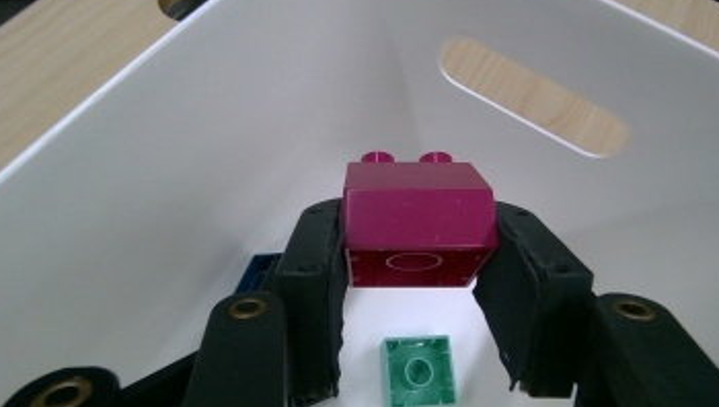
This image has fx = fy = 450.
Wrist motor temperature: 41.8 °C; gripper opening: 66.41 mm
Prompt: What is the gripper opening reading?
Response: The gripper opening reads 66.41 mm.

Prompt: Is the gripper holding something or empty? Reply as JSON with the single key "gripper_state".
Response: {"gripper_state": "holding"}

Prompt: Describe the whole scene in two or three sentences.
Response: A black two-fingered gripper is holding a magenta toy brick above the inside of a white bin. A green brick lies on the bottom of the bin, and a dark blue one is partly hidden behind the left finger. The bin has a cut-out handle, and a light wood-look surface is visible beyond it.

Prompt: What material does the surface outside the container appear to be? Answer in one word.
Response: Wood

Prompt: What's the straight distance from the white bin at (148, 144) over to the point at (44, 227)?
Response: 3.6 centimeters

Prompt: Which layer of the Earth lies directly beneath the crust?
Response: The mantle

